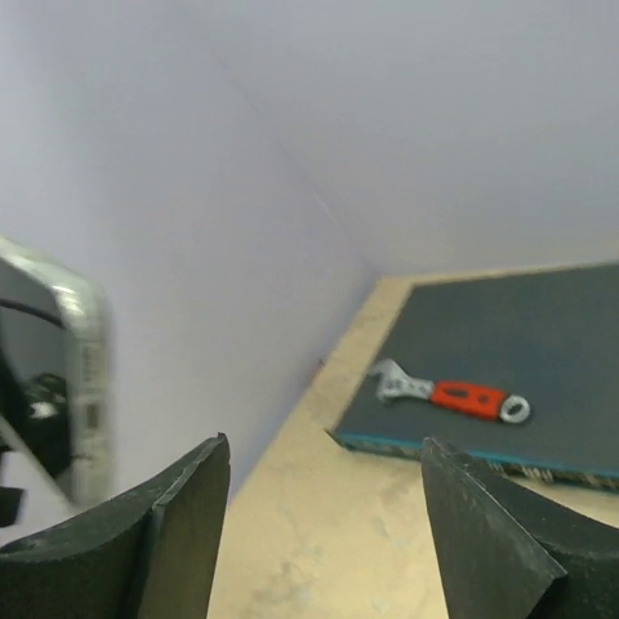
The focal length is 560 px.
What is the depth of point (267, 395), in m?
0.948
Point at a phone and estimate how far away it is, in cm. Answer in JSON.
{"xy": [48, 303], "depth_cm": 16.3}
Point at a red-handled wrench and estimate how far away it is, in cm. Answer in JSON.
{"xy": [477, 400], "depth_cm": 64.6}
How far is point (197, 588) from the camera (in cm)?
10.8
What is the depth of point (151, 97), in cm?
81.4
